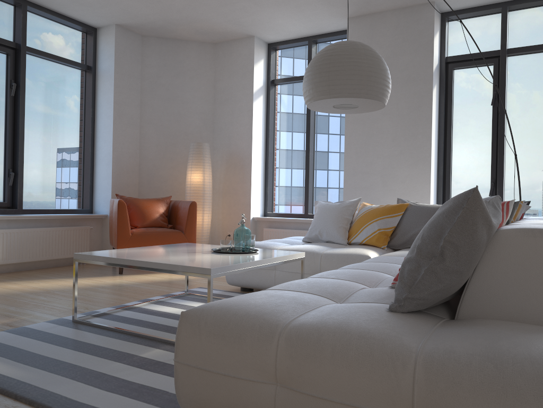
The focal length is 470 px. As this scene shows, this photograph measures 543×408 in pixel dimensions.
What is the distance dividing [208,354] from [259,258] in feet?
4.53

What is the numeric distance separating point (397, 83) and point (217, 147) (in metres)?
2.57

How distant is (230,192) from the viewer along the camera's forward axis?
640 cm

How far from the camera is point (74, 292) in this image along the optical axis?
9.73 feet

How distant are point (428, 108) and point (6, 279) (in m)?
4.64

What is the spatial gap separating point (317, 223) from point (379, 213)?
1.98 feet

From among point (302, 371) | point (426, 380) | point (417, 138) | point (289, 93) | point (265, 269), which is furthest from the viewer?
point (289, 93)

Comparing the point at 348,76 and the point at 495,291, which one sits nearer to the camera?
the point at 495,291

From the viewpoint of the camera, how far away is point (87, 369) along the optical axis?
214 cm

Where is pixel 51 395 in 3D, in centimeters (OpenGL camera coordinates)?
(-87, -75, -185)

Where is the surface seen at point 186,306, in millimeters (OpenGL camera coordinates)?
(-630, -756, -3483)

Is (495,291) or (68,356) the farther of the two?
(68,356)

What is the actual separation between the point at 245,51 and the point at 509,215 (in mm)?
4916

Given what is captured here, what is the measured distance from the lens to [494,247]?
5.24ft

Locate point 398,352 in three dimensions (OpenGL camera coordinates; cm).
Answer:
(34, -40, -127)

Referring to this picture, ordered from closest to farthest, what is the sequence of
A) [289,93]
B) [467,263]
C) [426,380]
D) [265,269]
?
[426,380]
[467,263]
[265,269]
[289,93]

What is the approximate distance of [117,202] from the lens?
497 cm

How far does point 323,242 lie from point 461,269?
9.43ft

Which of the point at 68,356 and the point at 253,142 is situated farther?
the point at 253,142

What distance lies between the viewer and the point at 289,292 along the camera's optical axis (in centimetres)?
189

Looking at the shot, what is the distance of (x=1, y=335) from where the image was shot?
2.64m

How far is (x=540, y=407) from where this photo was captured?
1073 mm

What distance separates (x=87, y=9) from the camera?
5485mm
